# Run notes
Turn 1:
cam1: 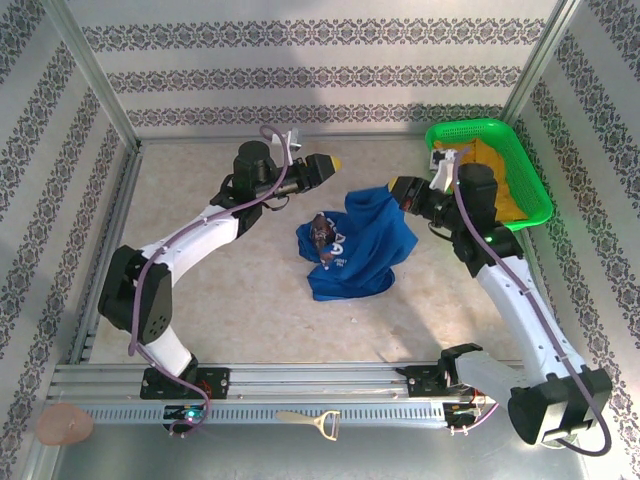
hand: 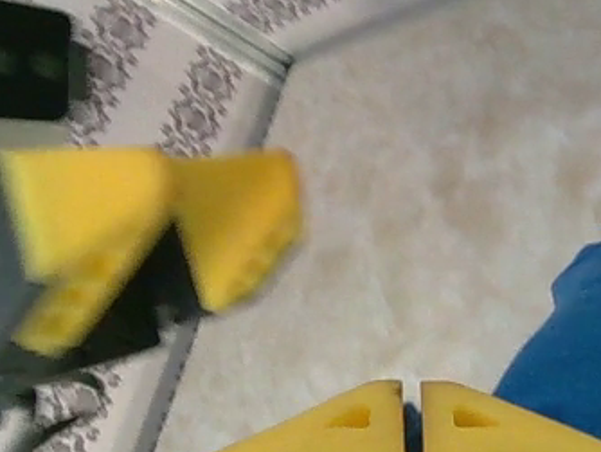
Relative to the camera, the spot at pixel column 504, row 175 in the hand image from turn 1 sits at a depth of 53.6cm.
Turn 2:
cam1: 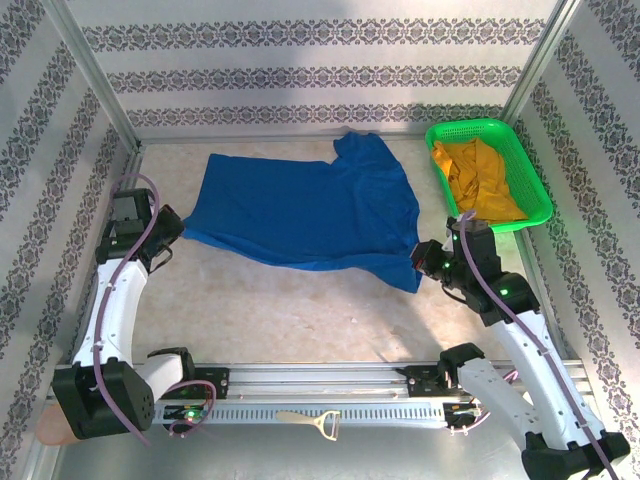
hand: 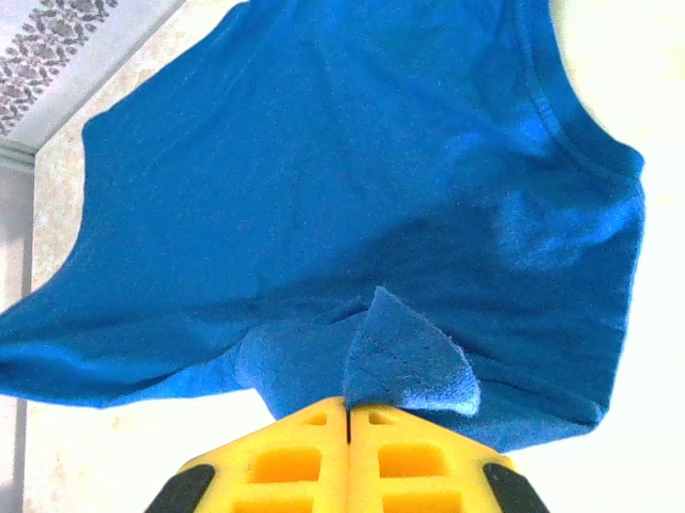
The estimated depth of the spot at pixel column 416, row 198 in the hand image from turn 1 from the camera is 61.4cm.
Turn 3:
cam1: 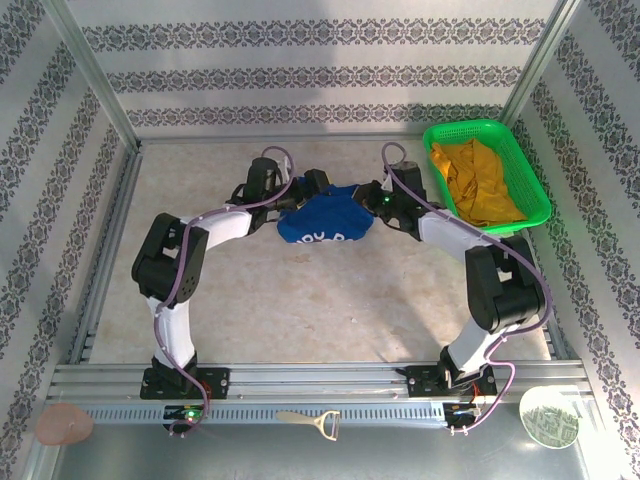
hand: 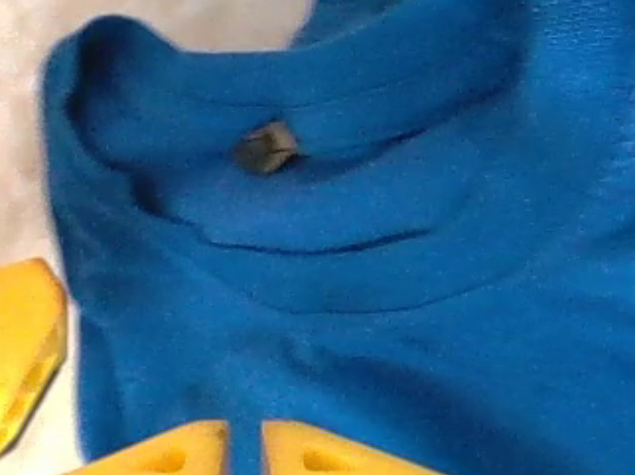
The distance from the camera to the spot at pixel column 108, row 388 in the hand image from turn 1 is 86.6cm.
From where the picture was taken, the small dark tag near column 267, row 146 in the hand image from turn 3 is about 20.0cm away.
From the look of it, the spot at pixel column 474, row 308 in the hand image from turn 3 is 16.8cm from the camera.
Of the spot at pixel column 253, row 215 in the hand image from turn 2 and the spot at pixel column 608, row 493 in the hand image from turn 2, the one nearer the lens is the spot at pixel column 608, row 493 in the hand image from turn 2.
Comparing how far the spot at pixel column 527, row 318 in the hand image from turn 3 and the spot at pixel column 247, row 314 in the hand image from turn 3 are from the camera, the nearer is the spot at pixel column 527, row 318 in the hand image from turn 3.
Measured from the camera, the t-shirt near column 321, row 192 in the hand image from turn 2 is 36.3cm away.
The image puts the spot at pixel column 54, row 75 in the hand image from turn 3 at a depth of 23.6cm.
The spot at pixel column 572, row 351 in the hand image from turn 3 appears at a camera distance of 15.8cm.
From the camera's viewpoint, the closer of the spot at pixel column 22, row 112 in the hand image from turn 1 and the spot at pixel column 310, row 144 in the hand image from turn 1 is the spot at pixel column 22, row 112 in the hand image from turn 1.
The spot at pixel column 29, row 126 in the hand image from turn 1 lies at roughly 25.5cm from the camera.
